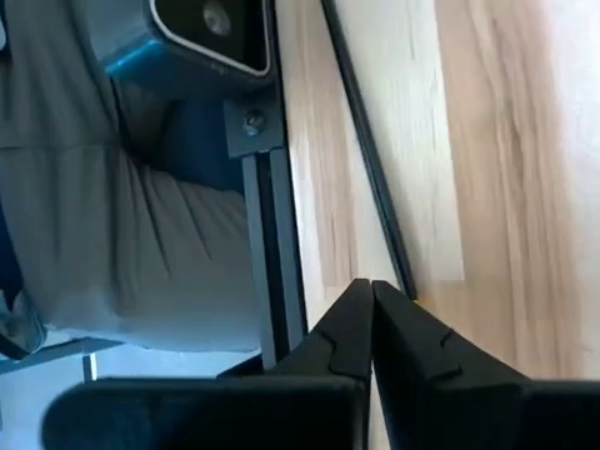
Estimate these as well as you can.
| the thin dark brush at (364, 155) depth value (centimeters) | 12.4 |
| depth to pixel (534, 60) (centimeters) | 10.0 |
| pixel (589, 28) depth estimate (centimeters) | 9.4 |
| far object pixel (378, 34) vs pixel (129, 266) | pixel (129, 266) |
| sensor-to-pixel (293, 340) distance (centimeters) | 14.1 |
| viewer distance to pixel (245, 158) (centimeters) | 14.9 |
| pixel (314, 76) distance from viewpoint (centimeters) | 13.4 |
